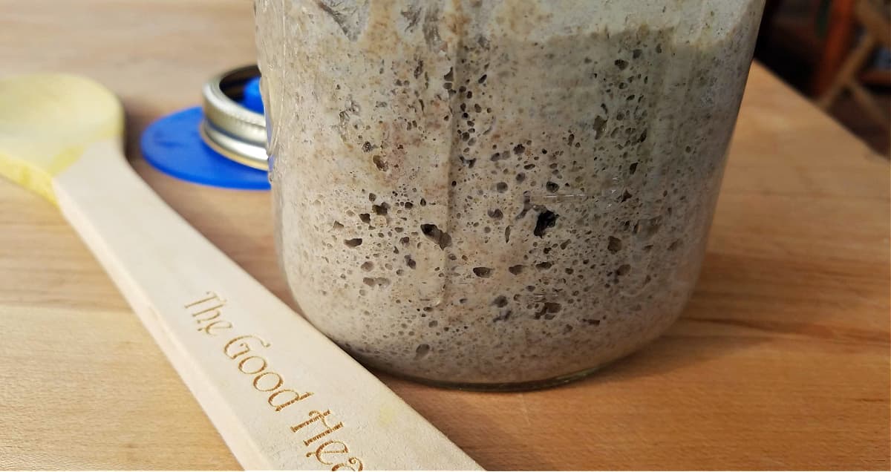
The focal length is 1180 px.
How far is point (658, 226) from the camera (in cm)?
30.6
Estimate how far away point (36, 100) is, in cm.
44.5
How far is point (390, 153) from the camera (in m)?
0.292
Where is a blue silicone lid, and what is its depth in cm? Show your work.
Location: (192, 151)
Edges: (139, 139), (266, 171)
Span in the image = √((266 - 139)² + (171 - 139)²) = 131 px
Real span ≈ 4.8 cm
Depth = focal length × real span / span in the image = 1180 × 4.8 / 131 = 43.2 cm
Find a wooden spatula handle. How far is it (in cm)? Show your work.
Location: (242, 339)
Edges: (57, 175), (477, 467)
Span in the image = √((477 - 57)² + (467 - 175)²) = 512 px
Real span ≈ 13.7 cm
Depth = focal length × real span / span in the image = 1180 × 13.7 / 512 = 31.6 cm
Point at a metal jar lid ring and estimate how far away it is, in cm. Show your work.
Location: (233, 119)
Edges: (220, 74), (246, 165)
Span in the image = √((246 - 220)² + (165 - 74)²) = 95 px
Real span ≈ 3.5 cm
Depth = focal length × real span / span in the image = 1180 × 3.5 / 95 = 43.5 cm
